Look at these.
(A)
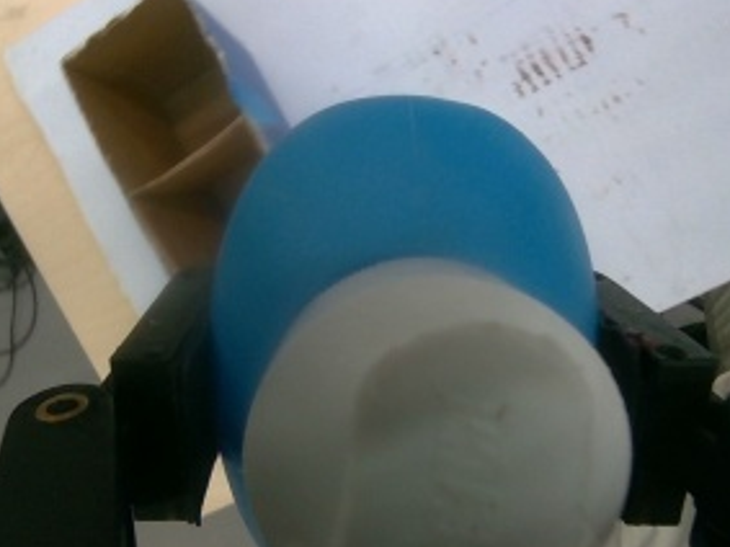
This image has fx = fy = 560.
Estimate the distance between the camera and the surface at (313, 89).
approx. 49.6 centimeters

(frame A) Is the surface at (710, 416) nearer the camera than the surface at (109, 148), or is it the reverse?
the surface at (710, 416)

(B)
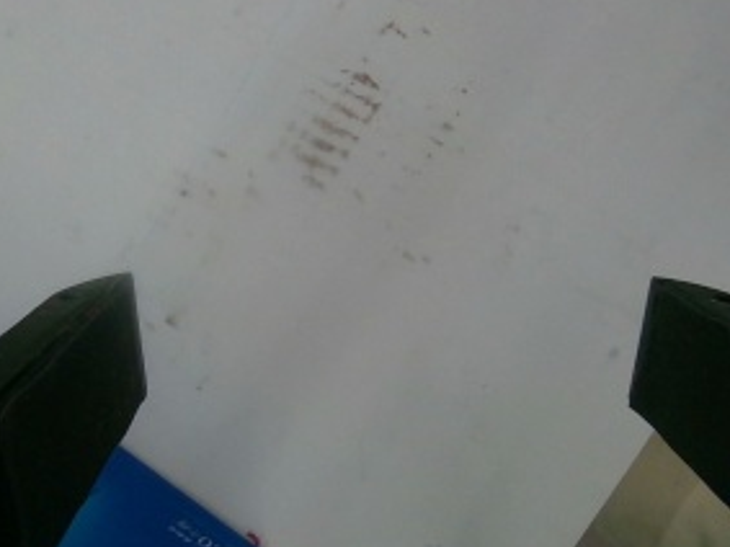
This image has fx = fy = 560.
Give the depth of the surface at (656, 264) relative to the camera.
approx. 31.4 centimeters

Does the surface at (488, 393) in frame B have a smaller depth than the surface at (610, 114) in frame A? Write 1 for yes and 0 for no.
1

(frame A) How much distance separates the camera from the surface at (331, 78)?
approx. 49.4 centimeters

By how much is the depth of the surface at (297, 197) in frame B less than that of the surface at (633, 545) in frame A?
25.9 centimeters

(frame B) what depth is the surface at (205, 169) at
approx. 32.6 centimeters

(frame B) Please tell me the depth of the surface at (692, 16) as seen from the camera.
approx. 31.4 centimeters

